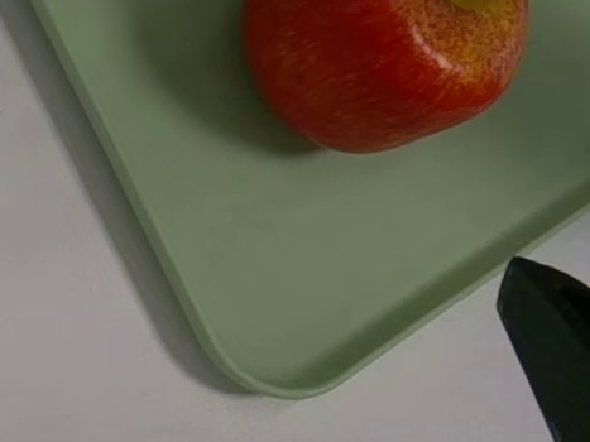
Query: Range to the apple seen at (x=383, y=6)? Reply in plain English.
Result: Measured from the camera, the apple seen at (x=383, y=6) is 22.1 cm away.
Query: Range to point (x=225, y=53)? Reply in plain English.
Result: Measured from the camera, point (x=225, y=53) is 27.2 cm away.
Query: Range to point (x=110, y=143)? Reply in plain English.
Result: Measured from the camera, point (x=110, y=143) is 23.4 cm away.
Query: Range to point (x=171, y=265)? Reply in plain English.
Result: Measured from the camera, point (x=171, y=265) is 23.7 cm away.
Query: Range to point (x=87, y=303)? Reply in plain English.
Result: Measured from the camera, point (x=87, y=303) is 23.2 cm away.
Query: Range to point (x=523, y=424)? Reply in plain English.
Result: Measured from the camera, point (x=523, y=424) is 31.7 cm away.
